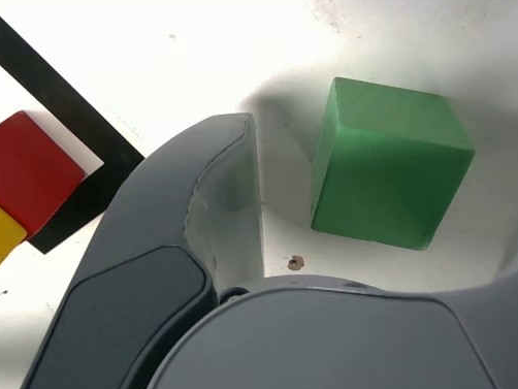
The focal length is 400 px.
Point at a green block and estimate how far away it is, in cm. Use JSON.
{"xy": [392, 165], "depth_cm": 11.6}
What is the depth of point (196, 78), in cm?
15.6
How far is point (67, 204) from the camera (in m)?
0.201
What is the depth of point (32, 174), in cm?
16.5
